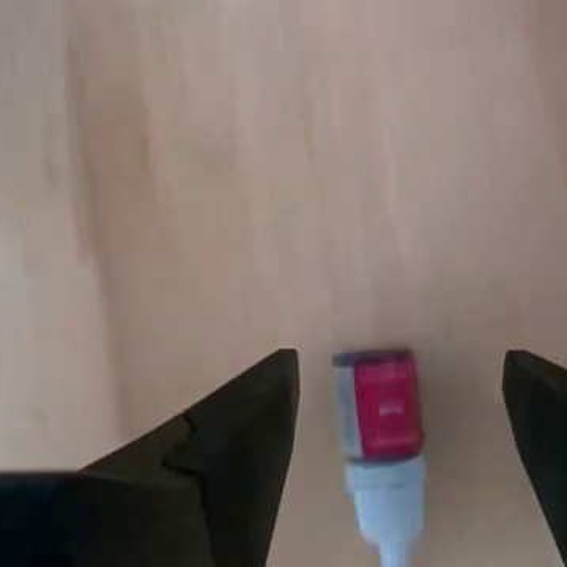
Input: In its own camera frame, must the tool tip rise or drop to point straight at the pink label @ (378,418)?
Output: down
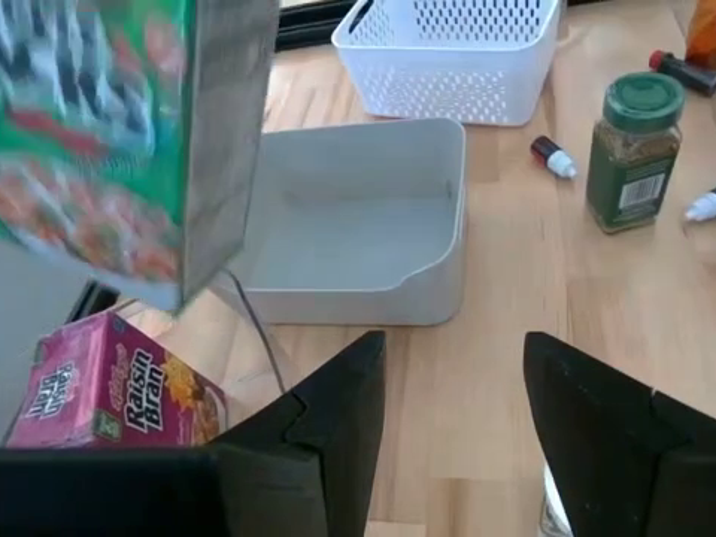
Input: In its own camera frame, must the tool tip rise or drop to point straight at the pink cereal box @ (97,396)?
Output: down
